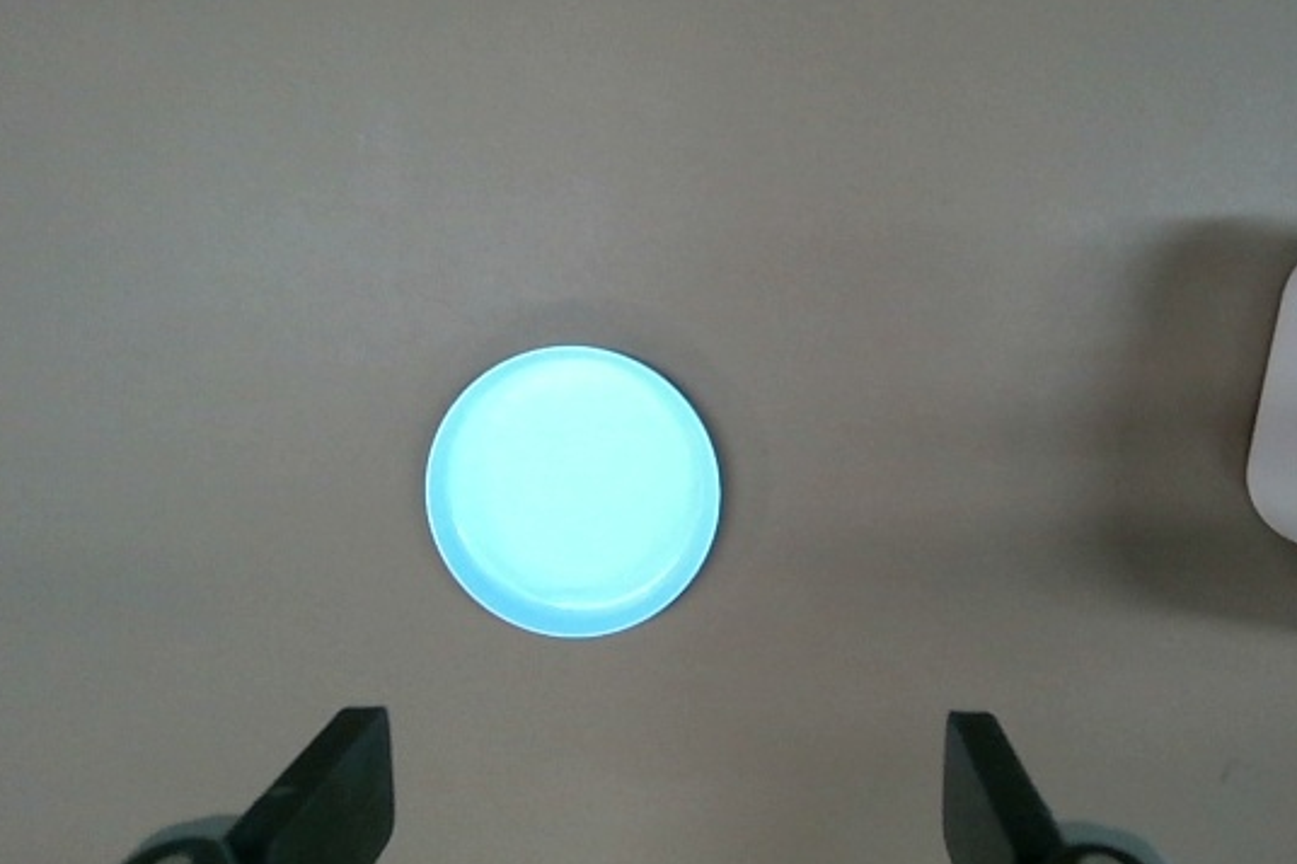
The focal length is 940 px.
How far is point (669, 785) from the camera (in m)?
0.626
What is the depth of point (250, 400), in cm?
60.5
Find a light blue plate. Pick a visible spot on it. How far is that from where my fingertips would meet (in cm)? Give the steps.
Where the fingertips would meet: pixel (667, 764), depth ~ 16.4 cm
Light blue plate: pixel (569, 461), depth ~ 60.3 cm
Ahead = object depth - fingertip depth = 60.3 - 16.4 = 43.9 cm
Right of the fingertips ~ -9.0 cm
Down from the fingertips ~ -2.9 cm
Distance = sqrt(ahead**2 + right**2 + down**2) = sqrt(43.9**2 + (-9.0)**2 + (-2.9)**2) = 44.9 cm
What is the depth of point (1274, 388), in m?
0.570
